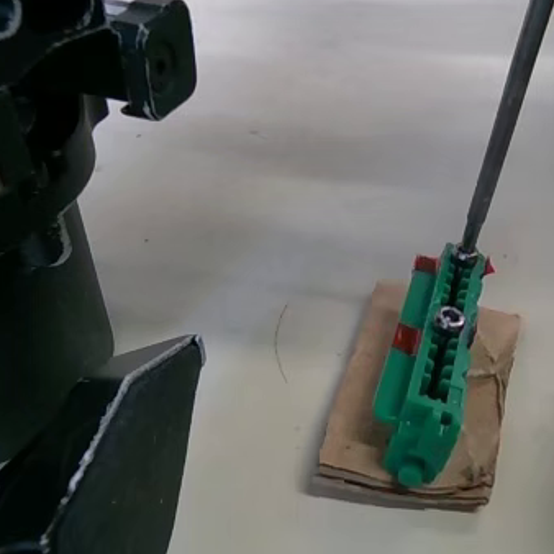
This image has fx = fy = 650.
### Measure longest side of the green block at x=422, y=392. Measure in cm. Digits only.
3.8

